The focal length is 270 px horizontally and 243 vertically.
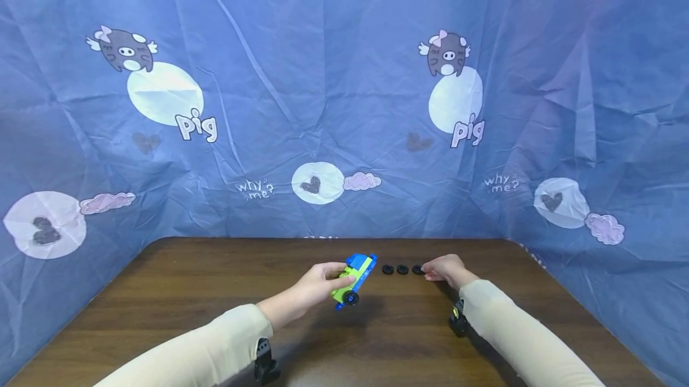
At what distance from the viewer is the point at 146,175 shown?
1.892 ft

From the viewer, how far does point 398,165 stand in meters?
0.629

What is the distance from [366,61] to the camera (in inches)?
20.02

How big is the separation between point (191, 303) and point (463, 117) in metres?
0.695

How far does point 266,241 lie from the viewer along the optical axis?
746mm

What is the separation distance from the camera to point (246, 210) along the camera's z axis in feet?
2.197

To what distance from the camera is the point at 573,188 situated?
0.559 metres

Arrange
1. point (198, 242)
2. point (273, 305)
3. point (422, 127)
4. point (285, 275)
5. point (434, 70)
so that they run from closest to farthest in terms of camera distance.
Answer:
point (273, 305) → point (434, 70) → point (422, 127) → point (285, 275) → point (198, 242)

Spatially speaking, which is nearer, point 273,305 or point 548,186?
point 273,305

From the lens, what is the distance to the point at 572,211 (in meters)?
0.571

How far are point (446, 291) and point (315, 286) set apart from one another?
13.24 inches

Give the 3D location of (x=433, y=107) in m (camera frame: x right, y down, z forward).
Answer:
(0.171, -0.192, 0.537)

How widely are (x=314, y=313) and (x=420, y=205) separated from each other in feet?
1.253

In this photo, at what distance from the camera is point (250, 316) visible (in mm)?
349

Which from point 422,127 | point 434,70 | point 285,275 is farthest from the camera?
point 285,275

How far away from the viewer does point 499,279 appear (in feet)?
2.089

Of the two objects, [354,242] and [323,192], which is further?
[354,242]

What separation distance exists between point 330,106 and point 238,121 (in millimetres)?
186

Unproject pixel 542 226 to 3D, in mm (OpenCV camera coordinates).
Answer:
(481, 87, 668)

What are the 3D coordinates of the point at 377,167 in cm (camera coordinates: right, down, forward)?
(7.1, -7.1, 64.1)

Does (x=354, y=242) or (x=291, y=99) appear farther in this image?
(x=354, y=242)

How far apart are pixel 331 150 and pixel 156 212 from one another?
1.515ft

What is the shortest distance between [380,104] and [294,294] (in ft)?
1.407
